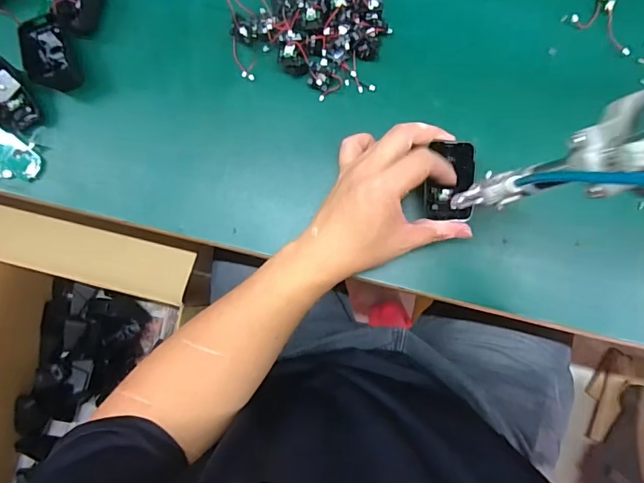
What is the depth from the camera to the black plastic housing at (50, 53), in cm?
45.8
